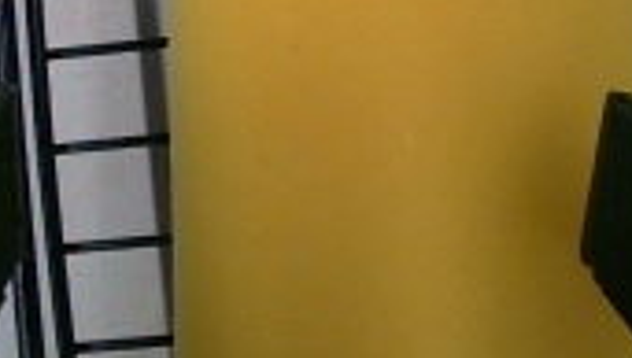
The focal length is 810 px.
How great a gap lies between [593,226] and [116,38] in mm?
112

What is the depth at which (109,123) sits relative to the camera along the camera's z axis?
17.3 centimetres

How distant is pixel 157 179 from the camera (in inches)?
6.89

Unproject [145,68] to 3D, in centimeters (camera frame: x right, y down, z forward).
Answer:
(-3.7, -2.4, 17.3)

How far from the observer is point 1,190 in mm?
87

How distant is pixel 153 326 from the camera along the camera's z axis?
0.585 ft

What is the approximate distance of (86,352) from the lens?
0.580 feet

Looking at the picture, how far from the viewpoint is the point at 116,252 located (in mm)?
176

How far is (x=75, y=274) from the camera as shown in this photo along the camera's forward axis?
0.577 feet

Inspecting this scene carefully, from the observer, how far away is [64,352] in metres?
0.141

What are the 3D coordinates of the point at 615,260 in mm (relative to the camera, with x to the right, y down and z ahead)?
(32, 8, 93)

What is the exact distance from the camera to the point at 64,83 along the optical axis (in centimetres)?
17.1

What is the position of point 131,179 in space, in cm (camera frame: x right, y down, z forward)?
(-4.1, 0.0, 17.5)
